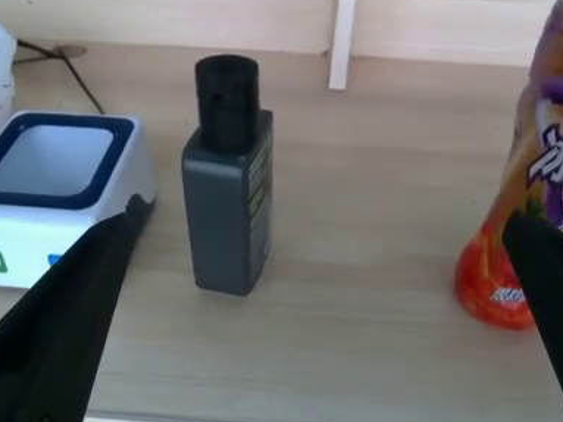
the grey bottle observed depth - 25.4 cm
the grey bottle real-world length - 14.0 cm
